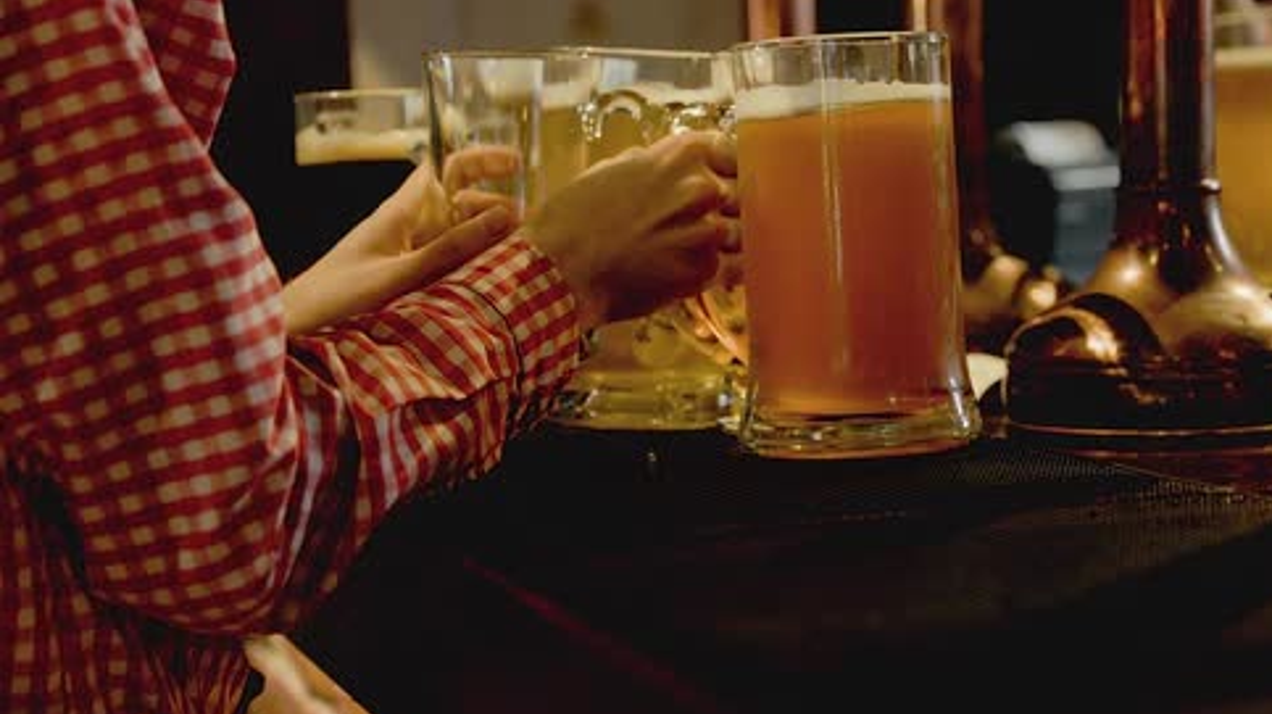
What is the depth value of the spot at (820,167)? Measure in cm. 105.2
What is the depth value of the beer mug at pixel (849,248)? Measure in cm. 105.2
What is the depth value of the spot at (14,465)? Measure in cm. 96.1
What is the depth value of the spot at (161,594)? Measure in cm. 94.7
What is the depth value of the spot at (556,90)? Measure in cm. 116.4
